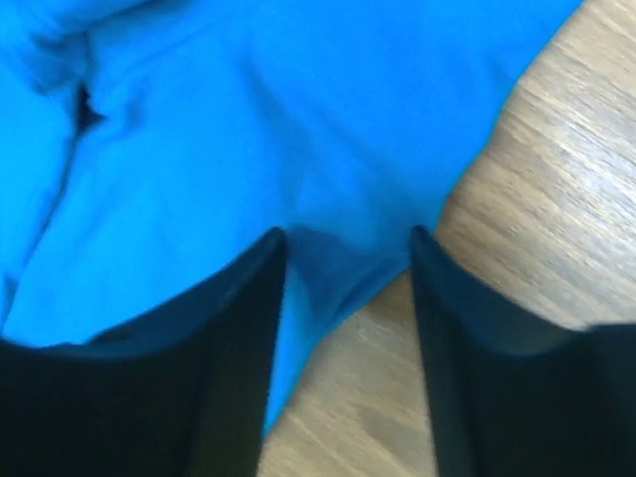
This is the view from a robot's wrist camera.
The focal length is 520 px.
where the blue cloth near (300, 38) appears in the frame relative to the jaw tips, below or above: above
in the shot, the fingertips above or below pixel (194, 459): above
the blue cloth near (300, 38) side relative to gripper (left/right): left
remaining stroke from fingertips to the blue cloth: 4.1 cm
